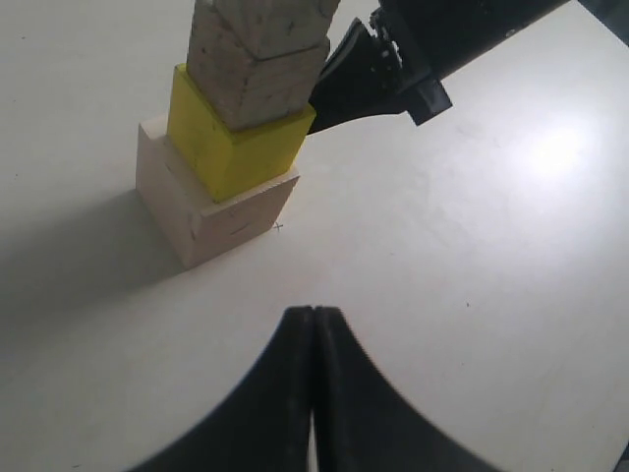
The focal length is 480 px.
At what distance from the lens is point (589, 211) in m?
0.541

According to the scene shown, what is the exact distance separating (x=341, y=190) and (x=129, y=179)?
0.598 feet

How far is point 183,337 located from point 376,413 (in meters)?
0.285

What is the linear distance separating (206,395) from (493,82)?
1.659 feet

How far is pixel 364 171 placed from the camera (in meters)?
0.467

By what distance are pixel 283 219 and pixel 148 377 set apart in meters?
0.159

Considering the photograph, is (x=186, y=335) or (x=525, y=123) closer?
(x=186, y=335)

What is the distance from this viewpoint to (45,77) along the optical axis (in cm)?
41.0

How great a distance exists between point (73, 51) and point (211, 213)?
0.815 ft

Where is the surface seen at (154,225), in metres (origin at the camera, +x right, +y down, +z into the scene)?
(-0.120, 0.009, 0.370)

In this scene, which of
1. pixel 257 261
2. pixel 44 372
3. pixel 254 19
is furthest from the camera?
pixel 257 261

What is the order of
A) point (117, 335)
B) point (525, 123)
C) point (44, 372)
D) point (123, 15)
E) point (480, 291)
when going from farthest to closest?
point (525, 123) → point (123, 15) → point (480, 291) → point (117, 335) → point (44, 372)

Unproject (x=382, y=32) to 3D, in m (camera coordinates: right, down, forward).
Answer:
(0.038, -0.099, 0.266)

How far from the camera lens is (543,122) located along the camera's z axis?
0.602 m

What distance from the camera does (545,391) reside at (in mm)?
404

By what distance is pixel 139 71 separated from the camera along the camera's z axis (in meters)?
0.444

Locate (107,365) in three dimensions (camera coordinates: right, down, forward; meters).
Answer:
(-0.131, 0.096, 0.311)

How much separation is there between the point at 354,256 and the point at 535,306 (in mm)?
179

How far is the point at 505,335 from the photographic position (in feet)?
1.377

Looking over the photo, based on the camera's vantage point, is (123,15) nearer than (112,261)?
No

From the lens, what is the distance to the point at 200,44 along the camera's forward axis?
0.244m

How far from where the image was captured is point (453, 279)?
433mm

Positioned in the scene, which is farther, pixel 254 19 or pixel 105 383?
pixel 105 383
